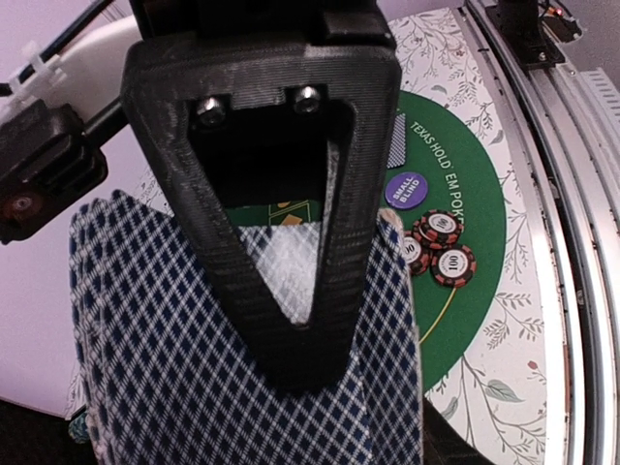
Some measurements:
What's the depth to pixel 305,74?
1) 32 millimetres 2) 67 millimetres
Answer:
2) 67 millimetres
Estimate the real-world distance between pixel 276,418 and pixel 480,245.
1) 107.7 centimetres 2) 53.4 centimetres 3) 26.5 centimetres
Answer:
3) 26.5 centimetres
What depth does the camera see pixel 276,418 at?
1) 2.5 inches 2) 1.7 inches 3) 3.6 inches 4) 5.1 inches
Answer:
1) 2.5 inches
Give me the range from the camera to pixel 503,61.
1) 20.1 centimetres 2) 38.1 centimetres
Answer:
2) 38.1 centimetres
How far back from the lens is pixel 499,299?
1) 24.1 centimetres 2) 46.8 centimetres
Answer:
1) 24.1 centimetres
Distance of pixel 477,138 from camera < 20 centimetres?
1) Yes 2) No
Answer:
2) No
